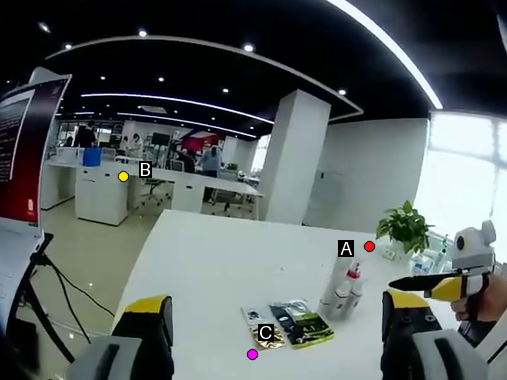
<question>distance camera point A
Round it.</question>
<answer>4 ft</answer>
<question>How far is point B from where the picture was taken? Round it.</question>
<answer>7 ft</answer>
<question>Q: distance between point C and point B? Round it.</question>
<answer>9 ft</answer>
